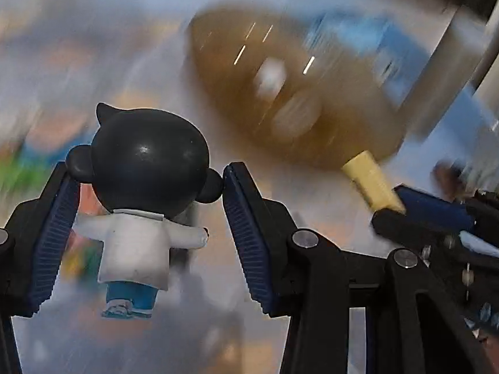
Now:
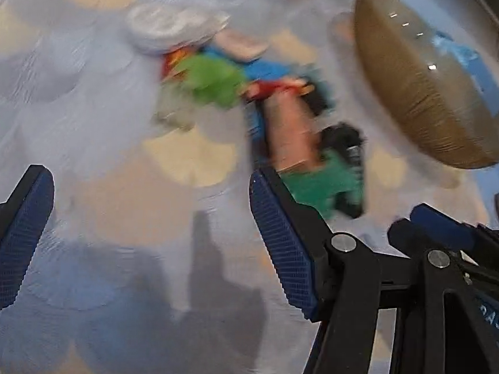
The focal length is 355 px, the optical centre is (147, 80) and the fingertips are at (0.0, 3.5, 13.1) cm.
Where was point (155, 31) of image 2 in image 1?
out of view
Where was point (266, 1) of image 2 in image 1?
[100, 68]
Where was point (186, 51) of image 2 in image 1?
[2, 153]
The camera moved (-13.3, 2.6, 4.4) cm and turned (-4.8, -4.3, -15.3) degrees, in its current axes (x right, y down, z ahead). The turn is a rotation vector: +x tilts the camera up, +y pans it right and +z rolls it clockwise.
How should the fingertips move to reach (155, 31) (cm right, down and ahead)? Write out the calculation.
In image 1: out of view, so can't triangulate
Estimated depth ≈ 23.7 cm
Right of the camera = (x - centre x) × depth / focal length = (155 - 147) × 23.7 / 355 = 0.5 cm
Down from the camera = (y - centre y) × depth / focal length = (31 - 80) × 23.7 / 355 = -3.3 cm
Offset = (right, down, depth) - fingertips = (0.5, -3.3, 23.7) - (0.0, 3.5, 13.1) = (0.5, -6.8, 10.6) cm
Would the fingertips close on that exact spot? no
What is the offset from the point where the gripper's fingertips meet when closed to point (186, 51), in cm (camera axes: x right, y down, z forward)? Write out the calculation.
In image 1: (2, 153)
Lens distortion: too large to triangulate
Estimated depth ≈ 23.8 cm
Right of the camera = (x - centre x) × depth / focal length = (186 - 147) × 23.8 / 355 = 2.6 cm
Down from the camera = (y - centre y) × depth / focal length = (51 - 80) × 23.8 / 355 = -1.9 cm
Offset = (right, down, depth) - fingertips = (2.6, -1.9, 23.8) - (0.0, 3.5, 13.1) = (2.6, -5.4, 10.7) cm
Would the fingertips close on that exact spot? no
